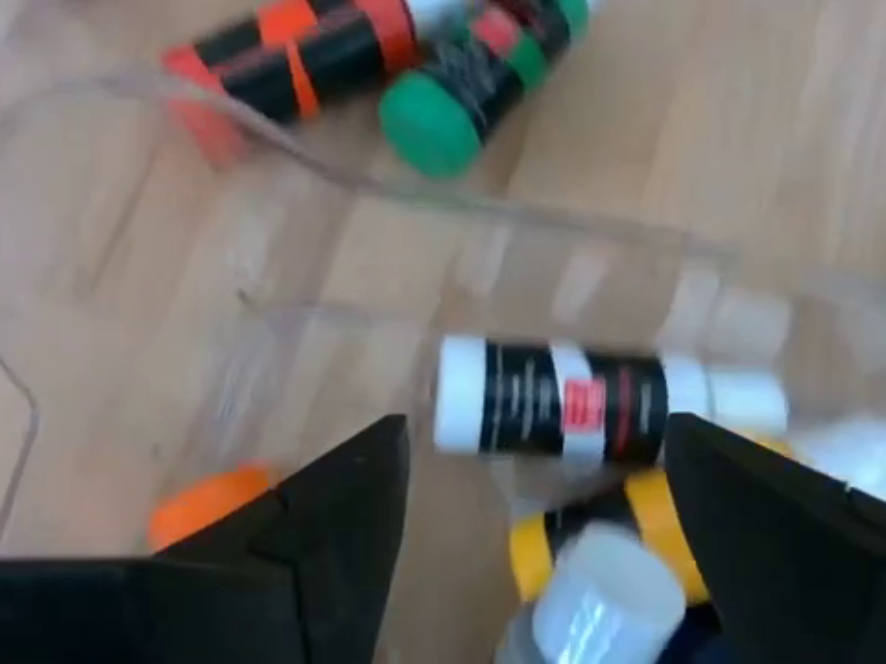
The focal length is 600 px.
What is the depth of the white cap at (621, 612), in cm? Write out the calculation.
Actual size: about 2.4 cm
Edge pixels: (552, 579), (668, 635)
Size in the image = sqrt((668 - 552)^2 + (635 - 579)^2) = 129 px
Depth = focal length * actual size / size in the image = 600 * 2.4 / 129 = 11.2 cm
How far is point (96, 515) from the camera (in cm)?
17.7
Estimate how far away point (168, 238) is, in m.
0.194
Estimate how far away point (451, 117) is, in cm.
17.8
